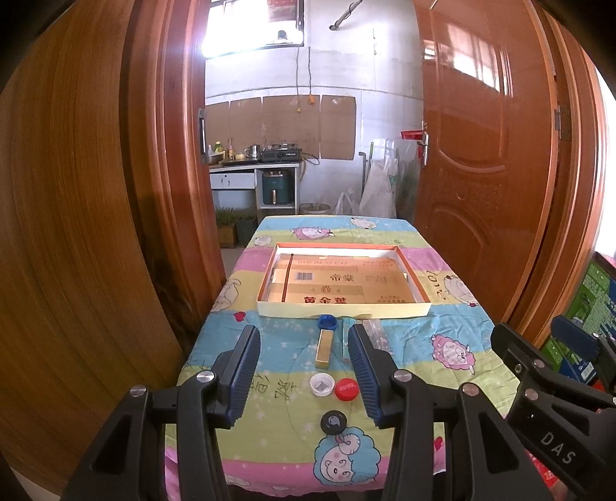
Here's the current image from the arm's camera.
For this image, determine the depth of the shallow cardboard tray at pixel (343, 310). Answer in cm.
approx. 37.8 centimeters

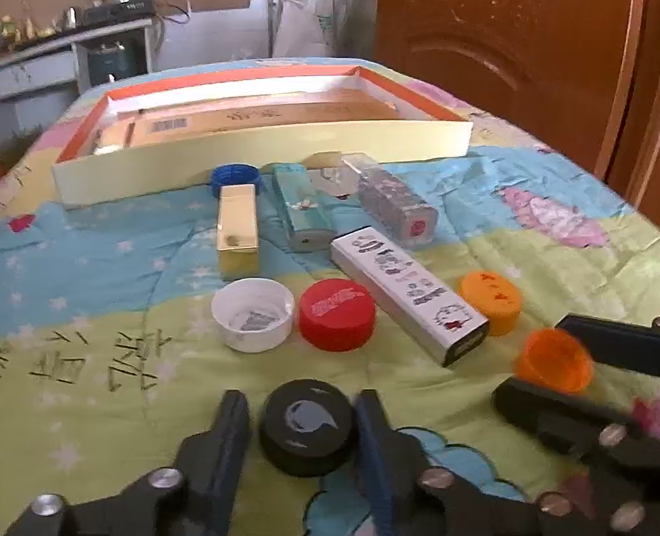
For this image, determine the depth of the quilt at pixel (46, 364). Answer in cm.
approx. 12.6 centimeters

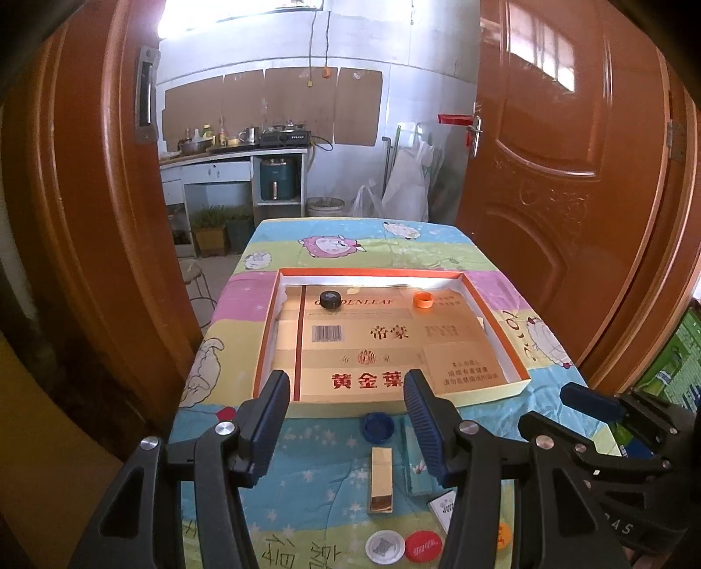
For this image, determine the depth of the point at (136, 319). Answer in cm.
approx. 18.8 centimeters

